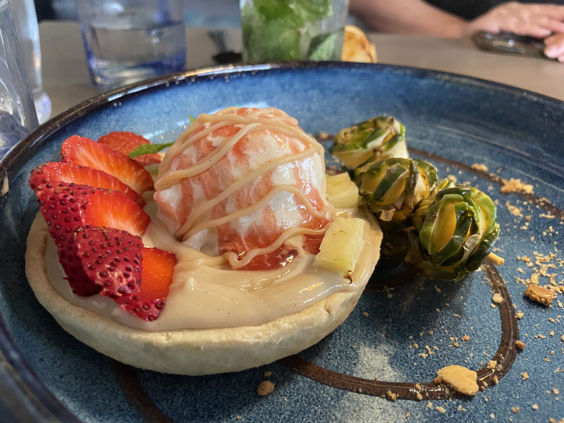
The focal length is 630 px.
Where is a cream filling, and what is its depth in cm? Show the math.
Position in the image: (223, 286)
Edge pixels: (58, 291), (367, 280)
Apparent span = sqrt((367 - 58)^2 + (291 - 280)^2) = 309 px
True span ≈ 8.3 cm
Depth = focal length * true span / apparent span = 630 * 8.3 / 309 = 16.9 cm
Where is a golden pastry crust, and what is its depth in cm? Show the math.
Position in the image: (189, 341)
Edge pixels: (39, 301), (333, 330)
Apparent span = sqrt((333 - 39)^2 + (330 - 301)^2) = 295 px
True span ≈ 7.7 cm
Depth = focal length * true span / apparent span = 630 * 7.7 / 295 = 16.4 cm
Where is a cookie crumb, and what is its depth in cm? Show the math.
Position in the image: (459, 378)
Edge pixels: (439, 369), (477, 388)
Apparent span = sqrt((477 - 439)^2 + (388 - 369)^2) = 42 px
True span ≈ 1.2 cm
Depth = focal length * true span / apparent span = 630 * 1.2 / 42 = 18.0 cm
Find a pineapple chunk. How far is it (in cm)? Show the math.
Position in the image: (342, 246)
Edge pixels: (330, 270), (354, 218)
Apparent span = sqrt((354 - 330)^2 + (270 - 218)^2) = 57 px
True span ≈ 1.6 cm
Depth = focal length * true span / apparent span = 630 * 1.6 / 57 = 17.7 cm
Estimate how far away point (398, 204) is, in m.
0.20
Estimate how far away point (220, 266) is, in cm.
17.8
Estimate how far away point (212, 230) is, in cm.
18.5
